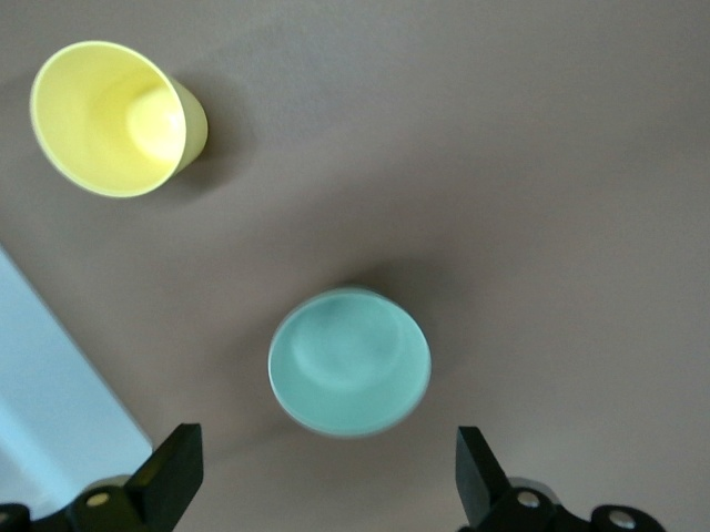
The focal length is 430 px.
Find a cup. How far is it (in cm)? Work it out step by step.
Location: (117, 124)
Edges: (68, 178), (154, 65)
Apparent span = √((154 - 68)² + (178 - 65)²) = 142 px
Real span ≈ 8.1 cm
Distance = focal length · real span / apparent span = 430 · 8.1 / 142 = 24.5 cm
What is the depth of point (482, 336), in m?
0.364
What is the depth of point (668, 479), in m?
0.419
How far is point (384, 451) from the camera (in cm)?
39.8
